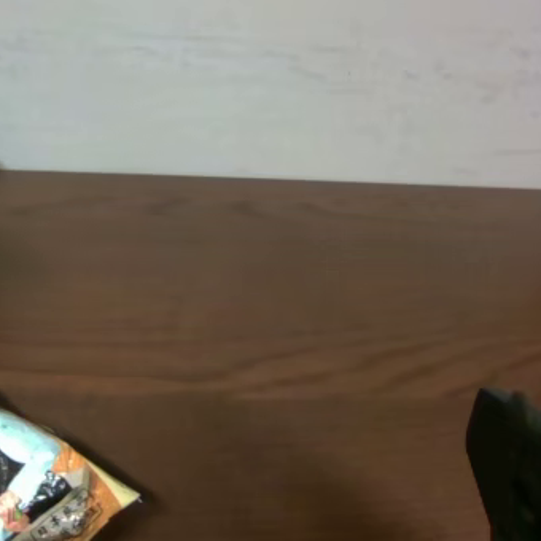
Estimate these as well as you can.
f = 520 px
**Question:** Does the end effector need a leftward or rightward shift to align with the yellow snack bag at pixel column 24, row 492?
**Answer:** Left.

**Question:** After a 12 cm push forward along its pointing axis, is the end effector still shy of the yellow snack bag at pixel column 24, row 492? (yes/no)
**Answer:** No.

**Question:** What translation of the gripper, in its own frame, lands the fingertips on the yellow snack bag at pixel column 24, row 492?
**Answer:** Left 7.3 cm, down 10.8 cm, forward 8.0 cm.

